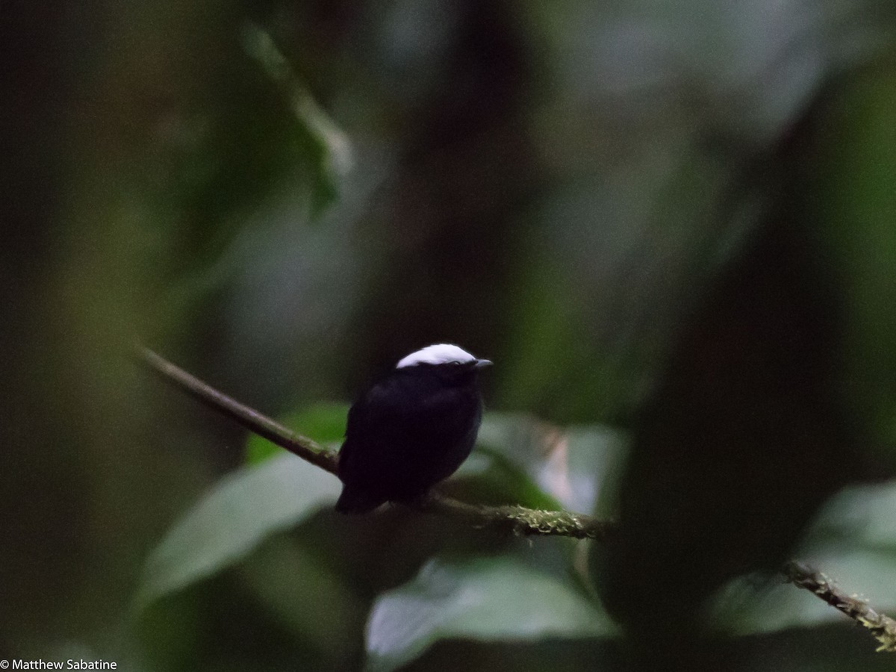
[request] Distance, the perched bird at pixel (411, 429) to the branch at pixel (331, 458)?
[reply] ~3.4 cm.
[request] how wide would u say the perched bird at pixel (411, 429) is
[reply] ~4.7 cm.
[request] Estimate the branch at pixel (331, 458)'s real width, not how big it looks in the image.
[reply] ~0.8 cm.
